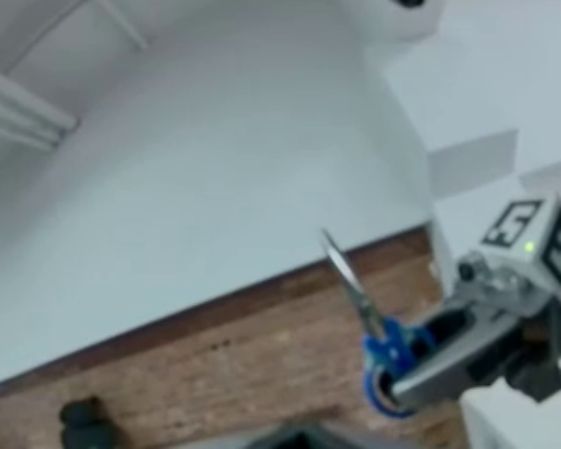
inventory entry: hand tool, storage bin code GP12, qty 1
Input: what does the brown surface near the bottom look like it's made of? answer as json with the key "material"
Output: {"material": "wood"}
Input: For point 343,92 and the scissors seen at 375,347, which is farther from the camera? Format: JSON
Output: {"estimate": "point 343,92"}
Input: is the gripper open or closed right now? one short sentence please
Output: the gripper is closed around something.
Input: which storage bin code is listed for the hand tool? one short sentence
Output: the storage bin code listed is GP12.
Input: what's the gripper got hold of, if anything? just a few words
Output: blue-handled scissors
